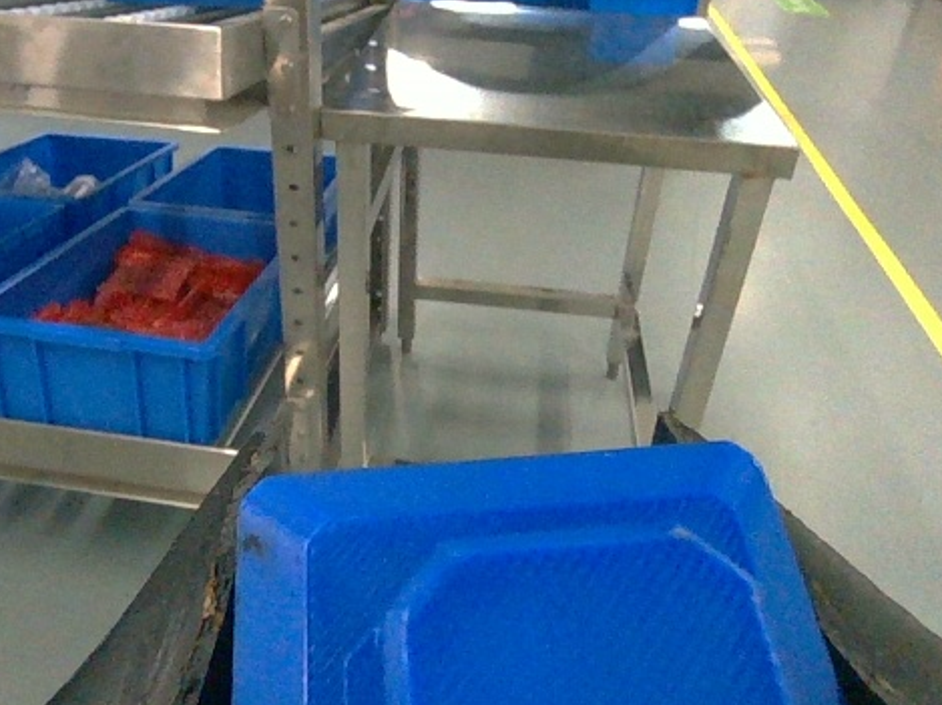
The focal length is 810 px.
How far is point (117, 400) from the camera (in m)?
1.059
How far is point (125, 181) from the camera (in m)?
1.661
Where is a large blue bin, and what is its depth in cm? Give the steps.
Location: (593, 595)
Endpoints: (236, 592), (808, 592)
Apparent span = 808 - 236 = 572 px
Physical span ≈ 4.7 cm
Depth = focal length * physical span / apparent span = 810 * 4.7 / 572 = 6.7 cm
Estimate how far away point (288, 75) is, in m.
0.896
